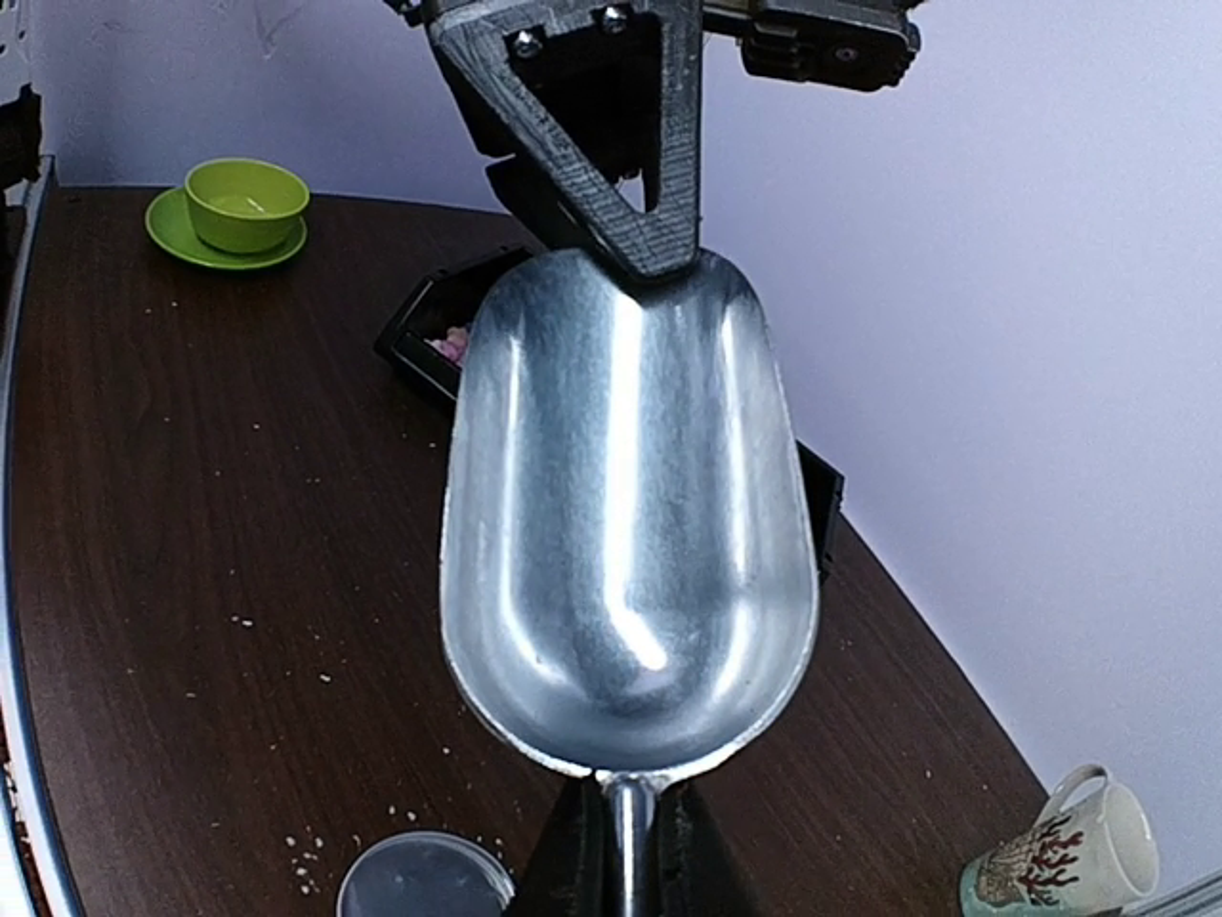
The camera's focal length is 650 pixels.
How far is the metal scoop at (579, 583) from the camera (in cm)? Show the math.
Real size ≈ 5.8 cm
Opposite edges: (442, 583), (816, 583)
Size in pixels = 816 − 442 = 374 px
Distance = focal length × real size / size in pixels = 650 × 5.8 / 374 = 10.1 cm
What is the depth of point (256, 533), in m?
0.330
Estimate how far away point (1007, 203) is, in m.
0.525
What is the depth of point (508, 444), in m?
0.111
